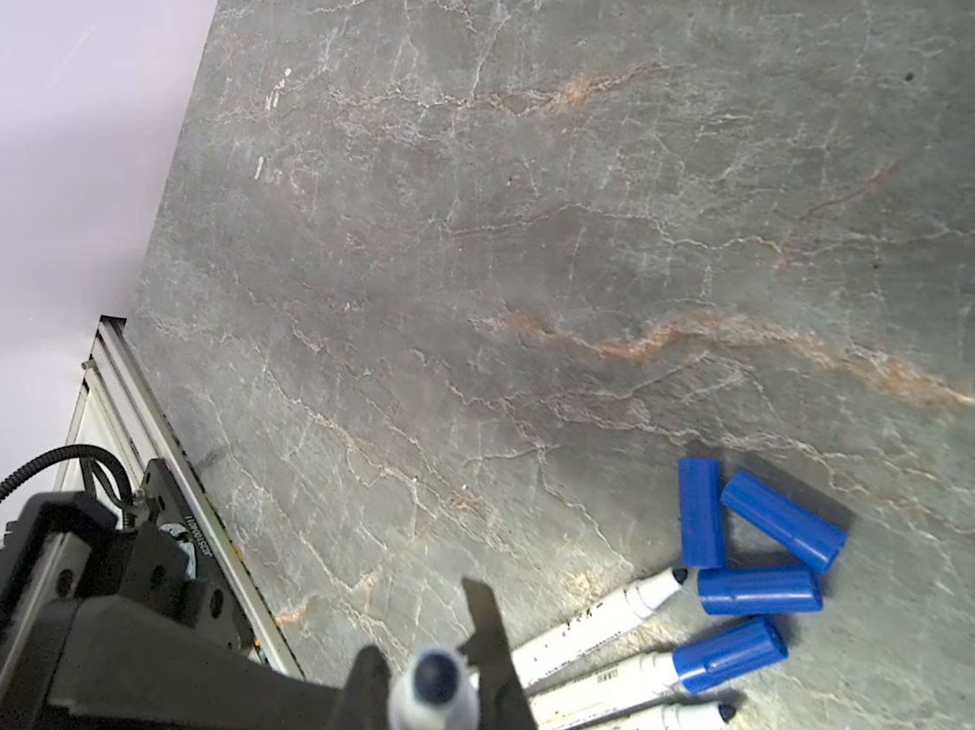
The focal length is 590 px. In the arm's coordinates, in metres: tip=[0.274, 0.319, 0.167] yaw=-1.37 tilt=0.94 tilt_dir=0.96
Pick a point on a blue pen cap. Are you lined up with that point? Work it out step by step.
Blue pen cap: pixel (699, 473)
Spot straight below the gripper: (715, 554)
Error right in the picture ≈ -0.003 m
Error up in the picture ≈ 0.024 m
Picture right, in the arm's axes = (cos(yaw), sin(yaw)) = (cos(-1.37), sin(-1.37)) = (0.199, -0.980)
Picture up, in the arm's axes = (-sin(yaw), cos(yaw)) = (0.980, 0.199)
Move = error right · picture right + error up · picture up = -0.003 · (0.199, -0.980) + 0.024 · (0.980, 0.199) = (0.023, 0.008) m
New position = tip + move = (0.274, 0.319) + (0.023, 0.008) = (0.297, 0.327) m
Length of the move = √(0.023² + 0.008²) = 0.024 m
Lined up (within 0.02 m)? 0.024 ≥ 0.02, so no
